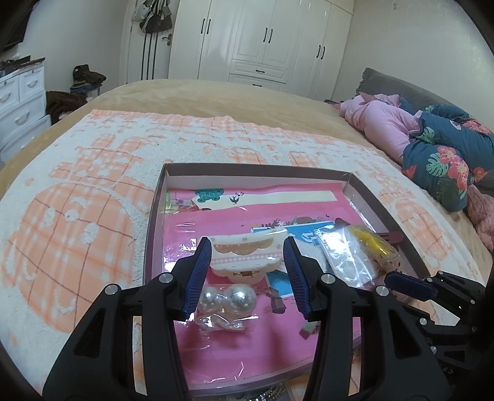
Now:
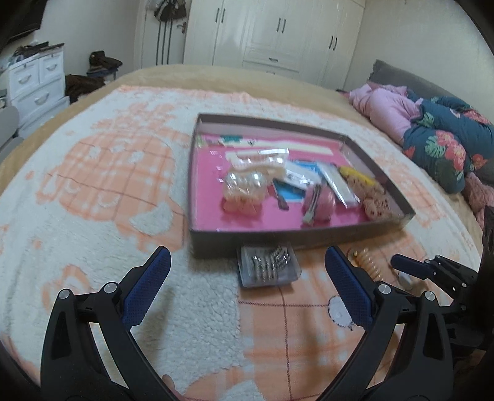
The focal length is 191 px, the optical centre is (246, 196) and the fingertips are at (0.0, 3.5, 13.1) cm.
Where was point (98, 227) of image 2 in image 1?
[61, 338]
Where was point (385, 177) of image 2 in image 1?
[399, 231]
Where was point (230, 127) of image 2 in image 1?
[208, 179]
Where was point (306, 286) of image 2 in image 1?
out of view
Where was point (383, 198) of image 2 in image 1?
[397, 262]
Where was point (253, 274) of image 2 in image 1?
out of view
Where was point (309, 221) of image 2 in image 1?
[312, 330]
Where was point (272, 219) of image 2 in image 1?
[264, 332]
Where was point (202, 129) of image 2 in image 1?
[170, 183]
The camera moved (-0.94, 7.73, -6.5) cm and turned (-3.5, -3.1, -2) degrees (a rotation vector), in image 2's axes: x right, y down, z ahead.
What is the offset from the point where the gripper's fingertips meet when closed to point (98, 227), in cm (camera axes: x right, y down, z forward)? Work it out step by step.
Match in image 1: (61, 338)
Lens distortion: too large to triangulate
Depth by eye ~ 14.0 cm
Right of the camera ~ -14.2 cm
Down from the camera ~ 3.0 cm
Offset = (right, down, depth) - fingertips = (-14.2, 3.0, 14.0) - (0.0, 3.5, 13.1) = (-14.2, -0.5, 0.9) cm
Is that point where the fingertips would close? no
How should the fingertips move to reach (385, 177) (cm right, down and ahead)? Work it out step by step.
Match in image 1: (399, 231)
Lens distortion: too large to triangulate
Depth by eye ~ 24.9 cm
Right of the camera ~ 22.5 cm
Down from the camera ~ -3.1 cm
Offset = (right, down, depth) - fingertips = (22.5, -3.1, 24.9) - (0.0, 3.5, 13.1) = (22.5, -6.6, 11.8) cm
Is that point where the fingertips would close? no
